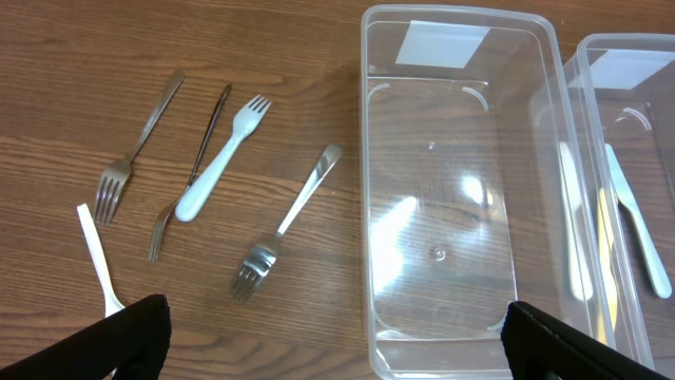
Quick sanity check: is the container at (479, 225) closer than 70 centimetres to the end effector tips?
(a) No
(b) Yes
b
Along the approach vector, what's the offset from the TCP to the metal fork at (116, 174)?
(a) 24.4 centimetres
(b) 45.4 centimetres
a
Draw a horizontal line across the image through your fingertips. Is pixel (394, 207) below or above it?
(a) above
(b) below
a
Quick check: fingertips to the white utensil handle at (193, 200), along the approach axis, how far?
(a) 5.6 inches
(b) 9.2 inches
b
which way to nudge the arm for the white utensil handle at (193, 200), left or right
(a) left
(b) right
a
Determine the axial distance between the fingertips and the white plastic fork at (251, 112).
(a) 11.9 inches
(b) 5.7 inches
a
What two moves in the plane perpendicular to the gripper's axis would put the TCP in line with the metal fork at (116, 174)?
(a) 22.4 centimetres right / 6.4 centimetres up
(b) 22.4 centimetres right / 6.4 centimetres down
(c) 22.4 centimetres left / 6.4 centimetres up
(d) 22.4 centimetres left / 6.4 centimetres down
d
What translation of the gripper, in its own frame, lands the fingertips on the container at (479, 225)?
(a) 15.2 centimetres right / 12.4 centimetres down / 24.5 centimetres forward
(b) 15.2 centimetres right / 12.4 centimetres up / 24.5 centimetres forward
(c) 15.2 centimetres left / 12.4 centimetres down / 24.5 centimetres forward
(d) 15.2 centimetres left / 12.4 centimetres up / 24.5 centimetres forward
a
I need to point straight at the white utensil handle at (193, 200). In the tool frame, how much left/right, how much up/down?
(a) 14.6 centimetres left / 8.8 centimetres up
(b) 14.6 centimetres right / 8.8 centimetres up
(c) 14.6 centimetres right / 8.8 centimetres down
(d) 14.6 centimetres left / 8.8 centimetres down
d
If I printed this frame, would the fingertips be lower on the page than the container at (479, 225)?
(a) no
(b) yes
b
